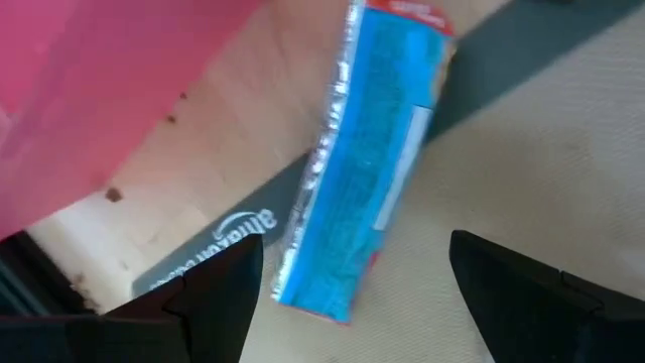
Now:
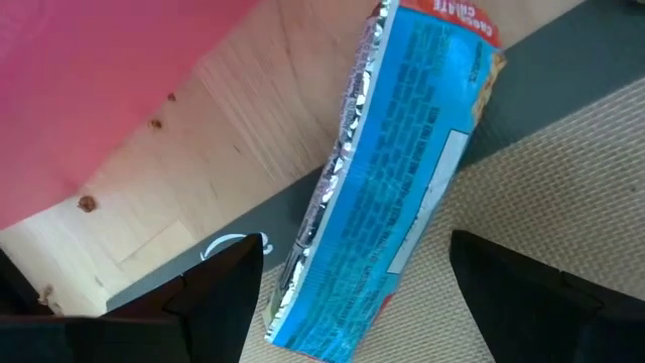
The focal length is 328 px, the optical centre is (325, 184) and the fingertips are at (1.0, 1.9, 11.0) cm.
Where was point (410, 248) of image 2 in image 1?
[391, 206]
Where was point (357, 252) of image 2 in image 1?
[345, 213]
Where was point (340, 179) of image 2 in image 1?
[327, 153]
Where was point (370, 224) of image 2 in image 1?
[354, 188]
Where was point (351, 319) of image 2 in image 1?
[345, 272]
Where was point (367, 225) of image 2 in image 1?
[351, 189]
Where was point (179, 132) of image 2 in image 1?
[191, 126]
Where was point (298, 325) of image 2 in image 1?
[301, 282]
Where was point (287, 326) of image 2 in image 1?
[291, 283]
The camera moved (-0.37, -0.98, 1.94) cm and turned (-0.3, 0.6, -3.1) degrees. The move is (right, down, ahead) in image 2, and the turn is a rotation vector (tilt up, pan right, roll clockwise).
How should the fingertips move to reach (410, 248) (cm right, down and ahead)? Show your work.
Match in image 1: (391, 206)
Lens distortion: small
Without the rotation = (391, 206) rotated by (0.3, -0.6, 3.1) degrees = (386, 208)
Parallax in y = 208 - 248 = -40 px
Pixels from centre = 208 - 184 = 24 px
Depth = (focal length × move down - pixels from centre × move ahead) / parallax = (328 × (-0.98) - 24 × 1.94) / (-40) = (-321.44 - 46.56) / (-40) = -368 / (-40) = 9.2 cm
Right of the camera = (x - centre x) × depth / focal length = (410 - 325) × 9.2 / 328 = 2.4 cm
Down from the camera = (y - centre y) × depth / focal length = (248 - 184) × 9.2 / 328 = 1.8 cm
From the fingertips = (right, down, depth) - fingertips = (2.4, 1.8, 9.2) - (1.0, 1.9, 11.0) = (1.4, -0.1, -1.8) cm
Between the fingers? yes
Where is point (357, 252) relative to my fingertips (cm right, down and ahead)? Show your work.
Match in image 1: (345, 213)
Lens distortion: small
Without the rotation = (345, 213) rotated by (0.3, -0.6, 3.1) degrees = (340, 212)
Parallax in y = 212 - 252 = -40 px
Pixels from centre = 212 - 184 = 28 px
Depth = (focal length × move down - pixels from centre × move ahead) / parallax = (328 × (-0.98) - 28 × 1.94) / (-40) = (-321.44 - 54.32) / (-40) = -375.76 / (-40) = 9.4 cm
Right of the camera = (x - centre x) × depth / focal length = (357 - 325) × 9.4 / 328 = 0.9 cm
Down from the camera = (y - centre y) × depth / focal length = (252 - 184) × 9.4 / 328 = 1.9 cm
From the fingertips = (right, down, depth) - fingertips = (0.9, 1.9, 9.4) - (1.0, 1.9, 11.0) = (-0.1, 0.0, -1.6) cm
Between the fingers? yes
